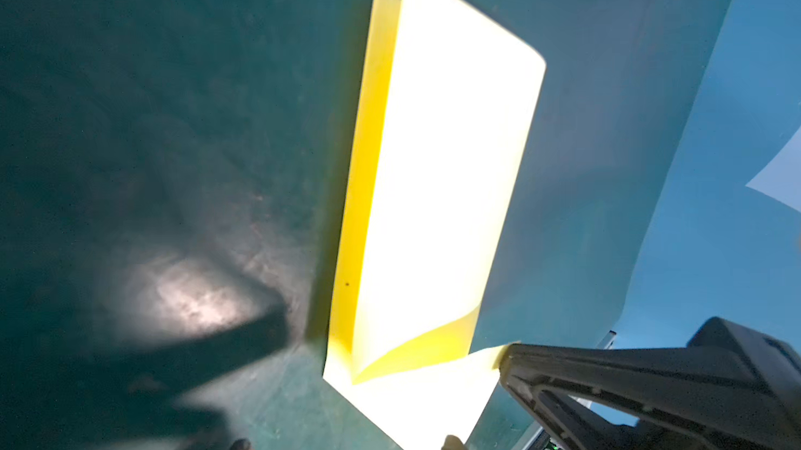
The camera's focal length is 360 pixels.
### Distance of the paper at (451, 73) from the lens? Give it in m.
0.105 meters.

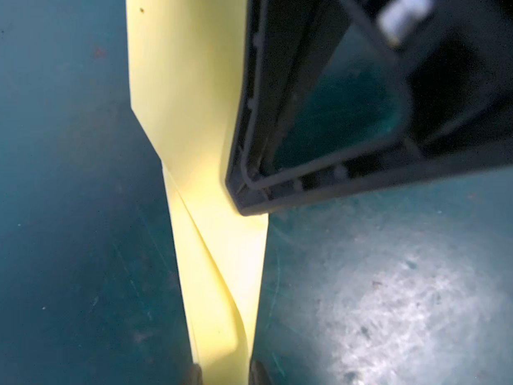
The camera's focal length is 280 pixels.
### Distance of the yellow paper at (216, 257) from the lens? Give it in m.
0.102 meters.

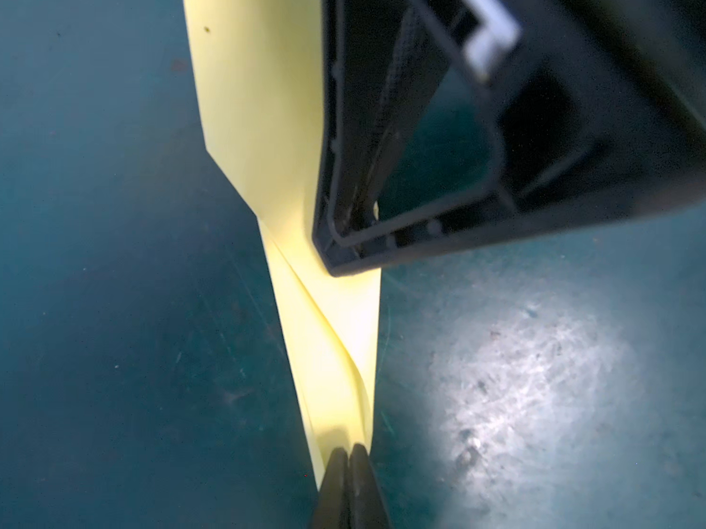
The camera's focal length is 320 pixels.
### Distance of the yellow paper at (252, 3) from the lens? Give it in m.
0.113 meters.

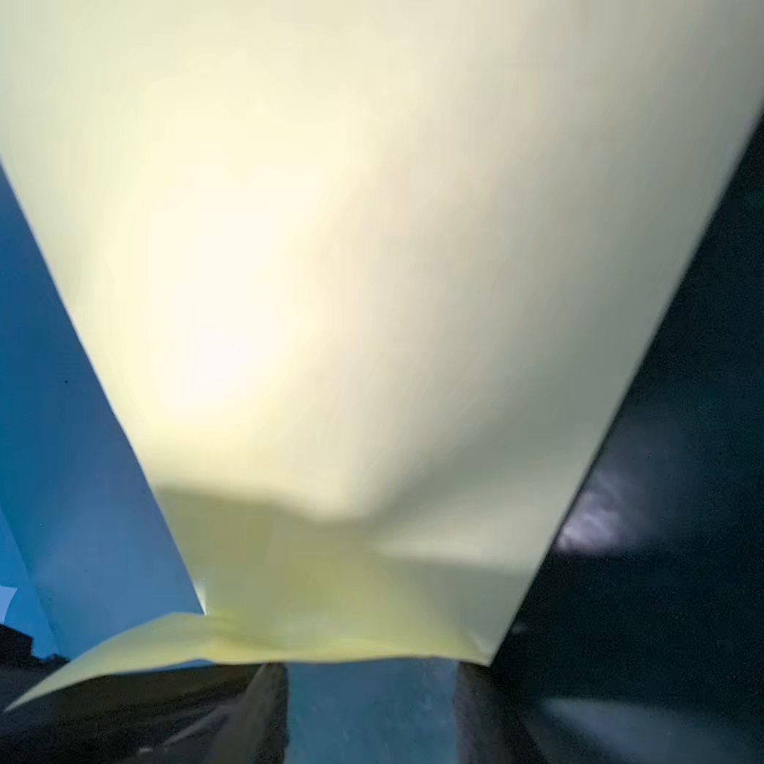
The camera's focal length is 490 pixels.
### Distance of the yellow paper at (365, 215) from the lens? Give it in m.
0.056 meters.

